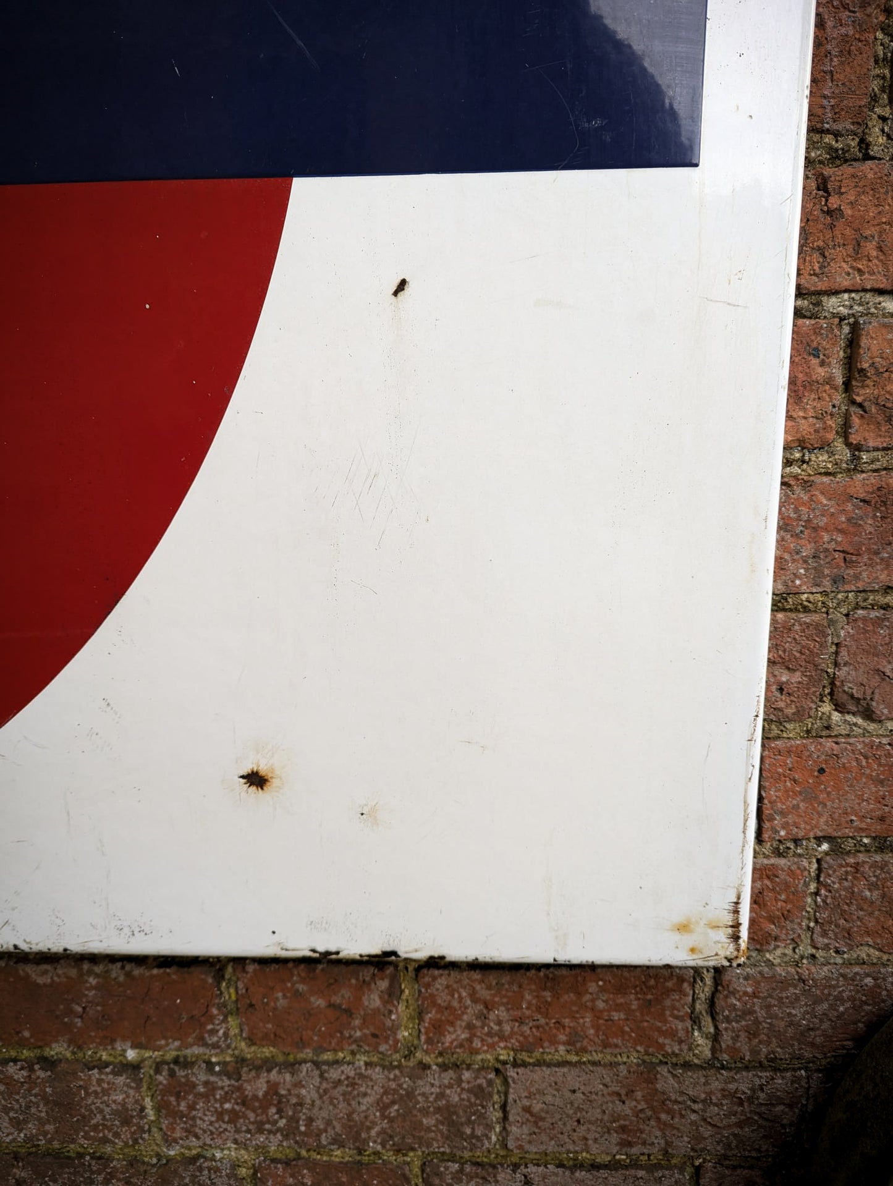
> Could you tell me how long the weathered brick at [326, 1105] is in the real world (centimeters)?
My estimate is 22.0 centimetres.
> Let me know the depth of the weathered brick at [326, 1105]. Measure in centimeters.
Its depth is about 55.6 centimetres.
